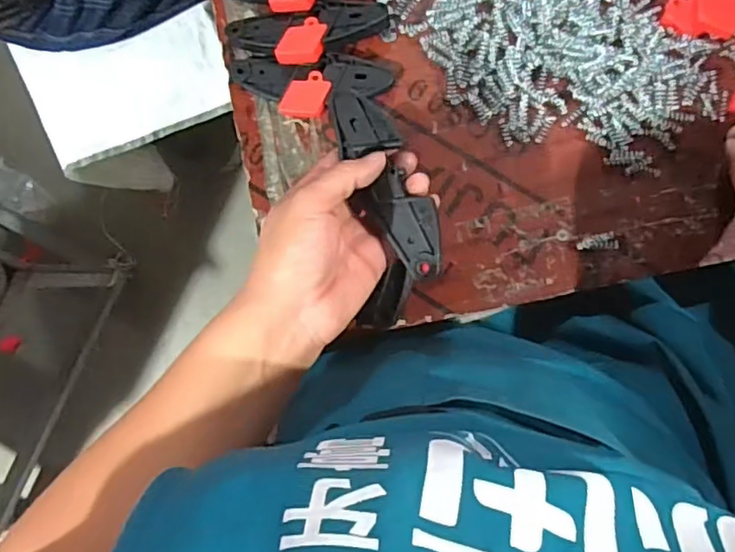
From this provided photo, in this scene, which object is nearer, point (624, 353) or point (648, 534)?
point (648, 534)

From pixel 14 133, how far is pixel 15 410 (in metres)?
0.615

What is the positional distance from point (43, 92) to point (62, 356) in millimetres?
534

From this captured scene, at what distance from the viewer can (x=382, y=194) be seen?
353 mm

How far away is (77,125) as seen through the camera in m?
0.797

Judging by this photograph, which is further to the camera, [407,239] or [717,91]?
[717,91]

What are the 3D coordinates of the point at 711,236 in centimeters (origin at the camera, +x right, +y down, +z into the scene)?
(25.0, -2.9, 42.9)

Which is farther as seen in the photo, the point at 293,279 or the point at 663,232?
the point at 663,232

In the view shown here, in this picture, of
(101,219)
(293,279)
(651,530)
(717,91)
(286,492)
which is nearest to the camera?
(286,492)

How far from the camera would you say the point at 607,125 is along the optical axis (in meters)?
0.436

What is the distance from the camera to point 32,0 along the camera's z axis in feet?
2.041

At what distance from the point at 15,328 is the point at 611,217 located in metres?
1.167

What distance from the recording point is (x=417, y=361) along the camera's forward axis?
15.16 inches

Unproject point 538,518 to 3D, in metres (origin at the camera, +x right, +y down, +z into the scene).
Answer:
(0.055, 0.078, 0.194)

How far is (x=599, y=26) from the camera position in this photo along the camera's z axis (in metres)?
0.432

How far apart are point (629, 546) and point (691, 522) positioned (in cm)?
2.9

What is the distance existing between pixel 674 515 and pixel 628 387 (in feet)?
0.687

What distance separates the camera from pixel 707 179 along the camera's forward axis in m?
0.434

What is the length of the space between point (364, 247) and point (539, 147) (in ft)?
0.581

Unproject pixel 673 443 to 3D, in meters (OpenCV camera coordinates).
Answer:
(0.191, 0.104, 0.373)

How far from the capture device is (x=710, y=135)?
1.413 ft

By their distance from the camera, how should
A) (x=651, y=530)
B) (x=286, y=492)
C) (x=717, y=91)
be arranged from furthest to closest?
(x=717, y=91)
(x=651, y=530)
(x=286, y=492)

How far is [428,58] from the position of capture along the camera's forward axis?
1.494ft
